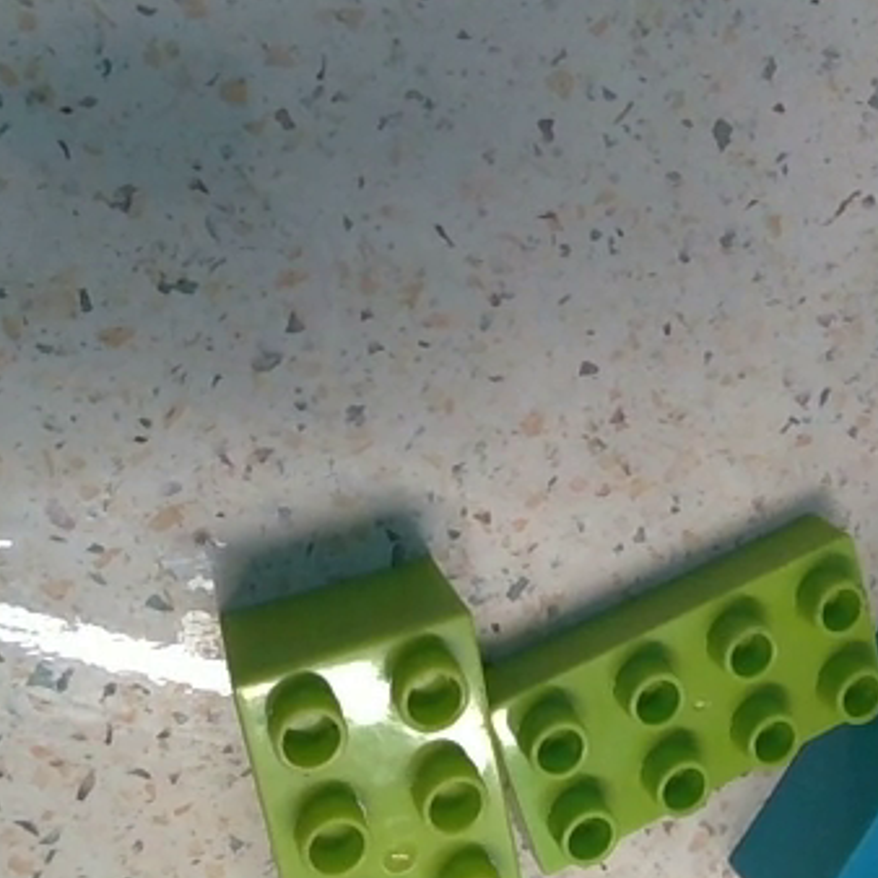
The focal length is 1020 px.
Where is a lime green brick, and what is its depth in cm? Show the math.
Location: (700, 684)
Endpoints: (643, 596), (732, 778)
Span in pixels = sqrt((732 - 643)^2 + (778 - 596)^2) = 203 px
True span ≈ 3.2 cm
Depth = focal length * true span / span in pixels = 1020 * 3.2 / 203 = 16.1 cm
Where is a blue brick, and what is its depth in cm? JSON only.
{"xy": [842, 853], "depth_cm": 15.7}
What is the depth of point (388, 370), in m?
0.142
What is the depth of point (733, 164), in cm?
15.0
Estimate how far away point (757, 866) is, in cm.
16.8
